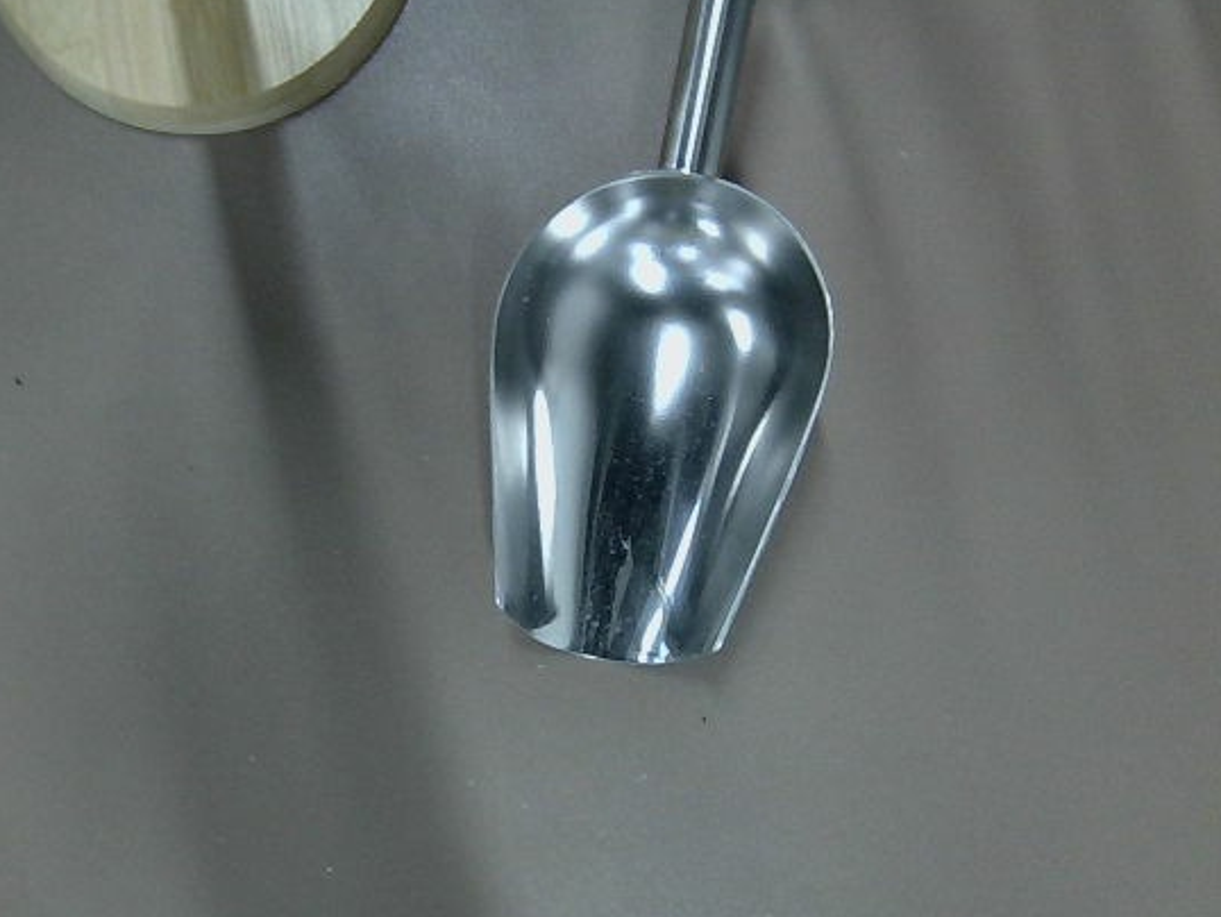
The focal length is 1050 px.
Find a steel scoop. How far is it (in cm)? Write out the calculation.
Location: (666, 325)
Opposite edges: (500, 308), (831, 324)
Apparent size = √((831 - 500)² + (324 - 308)²) = 331 px
Physical size ≈ 9.4 cm
Distance = focal length · physical size / apparent size = 1050 · 9.4 / 331 = 29.8 cm
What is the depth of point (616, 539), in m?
0.315
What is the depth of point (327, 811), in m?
0.341
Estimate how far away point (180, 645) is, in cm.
34.5
